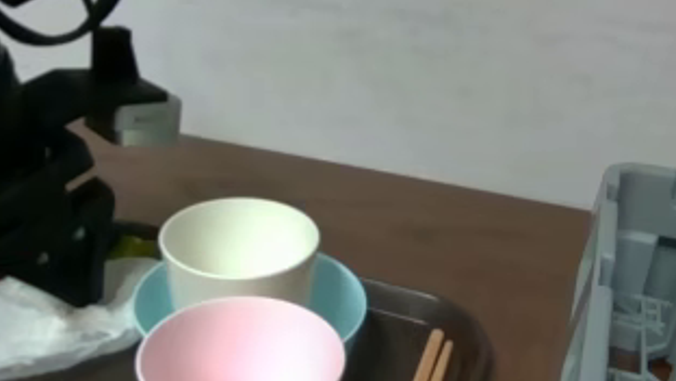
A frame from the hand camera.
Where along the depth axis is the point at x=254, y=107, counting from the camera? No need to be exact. Seen from the camera, the point at x=254, y=107 lies at a depth of 27 inches.
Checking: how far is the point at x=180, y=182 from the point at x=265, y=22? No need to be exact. Straight-line distance, the point at x=180, y=182 to the point at x=265, y=22: 6 inches.
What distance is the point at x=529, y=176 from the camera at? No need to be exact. The range from the camera to the point at x=529, y=176 is 24 inches.
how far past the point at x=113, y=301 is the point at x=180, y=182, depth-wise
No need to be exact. The distance from the camera to the point at x=180, y=182 exceeds that to the point at x=113, y=301 by 9 inches.
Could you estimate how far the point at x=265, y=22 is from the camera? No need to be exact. The z-distance from the camera to the point at x=265, y=22 is 25 inches.
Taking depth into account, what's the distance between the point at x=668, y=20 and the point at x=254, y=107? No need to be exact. The distance of the point at x=668, y=20 from the point at x=254, y=107 is about 14 inches.
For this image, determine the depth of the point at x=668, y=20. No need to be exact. The estimated depth of the point at x=668, y=20 from the camera is 21 inches.
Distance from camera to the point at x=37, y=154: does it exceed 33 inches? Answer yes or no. No
